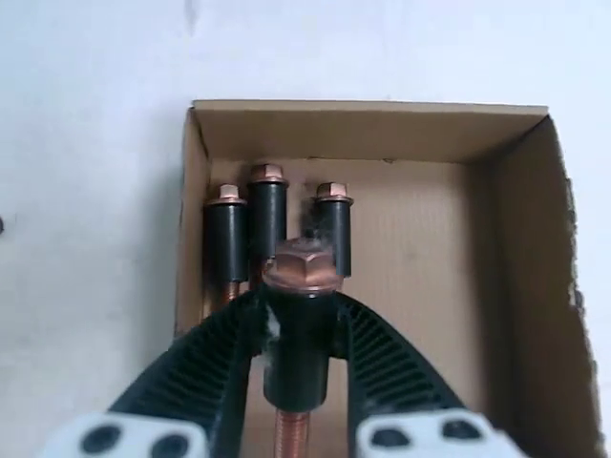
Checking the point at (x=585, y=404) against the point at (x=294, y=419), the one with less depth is the point at (x=294, y=419).
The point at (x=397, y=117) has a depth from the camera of 17.5 centimetres.
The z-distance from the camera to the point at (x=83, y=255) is 20.1 centimetres.
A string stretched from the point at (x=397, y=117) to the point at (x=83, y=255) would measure 15.5 centimetres.
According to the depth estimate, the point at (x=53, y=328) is 19.4 centimetres from the camera.
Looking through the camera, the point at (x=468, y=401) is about 19.8 centimetres away.
